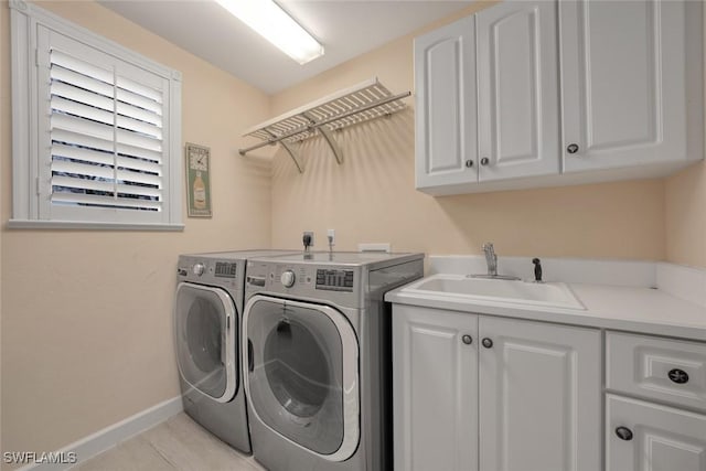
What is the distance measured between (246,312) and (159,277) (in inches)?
33.3

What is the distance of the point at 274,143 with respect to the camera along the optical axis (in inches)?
89.6

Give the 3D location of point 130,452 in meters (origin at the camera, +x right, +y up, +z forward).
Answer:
(-1.24, -1.22, 1.54)

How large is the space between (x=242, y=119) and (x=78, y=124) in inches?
44.0

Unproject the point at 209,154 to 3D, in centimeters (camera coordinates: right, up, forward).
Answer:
(-111, 62, 213)

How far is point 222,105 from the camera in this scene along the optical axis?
7.38ft

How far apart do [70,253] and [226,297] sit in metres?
0.85

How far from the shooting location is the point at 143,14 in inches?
66.0

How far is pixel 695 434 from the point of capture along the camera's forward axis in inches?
29.0

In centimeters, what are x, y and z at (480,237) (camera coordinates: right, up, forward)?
(77, -1, 167)

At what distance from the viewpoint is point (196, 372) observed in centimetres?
173

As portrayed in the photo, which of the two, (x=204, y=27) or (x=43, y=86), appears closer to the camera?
(x=43, y=86)

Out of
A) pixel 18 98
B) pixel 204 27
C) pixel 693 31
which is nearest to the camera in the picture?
pixel 693 31

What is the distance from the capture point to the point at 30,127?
52.7 inches

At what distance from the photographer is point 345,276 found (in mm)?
1141

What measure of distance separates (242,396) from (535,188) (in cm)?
196

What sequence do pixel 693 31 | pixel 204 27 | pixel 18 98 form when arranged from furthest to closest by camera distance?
1. pixel 204 27
2. pixel 18 98
3. pixel 693 31

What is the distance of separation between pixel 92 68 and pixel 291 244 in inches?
65.4

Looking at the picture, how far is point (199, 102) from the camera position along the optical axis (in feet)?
6.87

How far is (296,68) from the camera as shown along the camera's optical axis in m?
2.25

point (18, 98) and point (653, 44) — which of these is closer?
point (653, 44)

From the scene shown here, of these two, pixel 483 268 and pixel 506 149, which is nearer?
pixel 506 149

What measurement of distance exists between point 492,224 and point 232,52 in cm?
218
